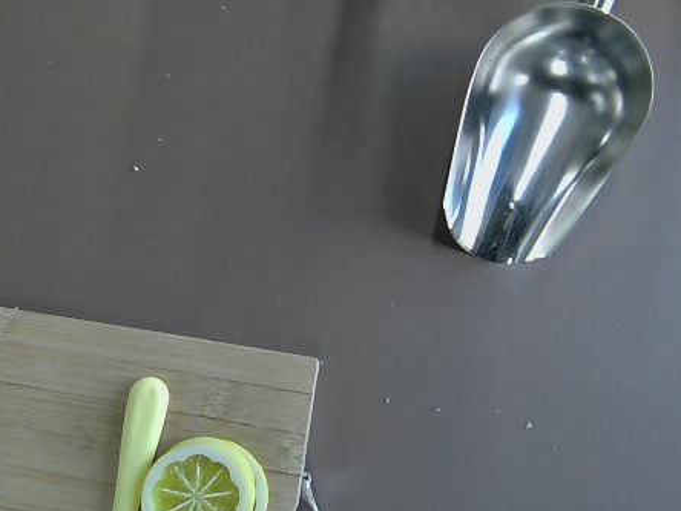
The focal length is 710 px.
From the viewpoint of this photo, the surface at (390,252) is 429 mm away.
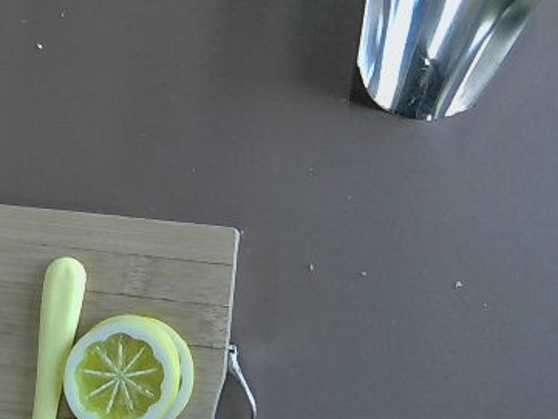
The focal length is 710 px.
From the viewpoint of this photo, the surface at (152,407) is 370 mm away.
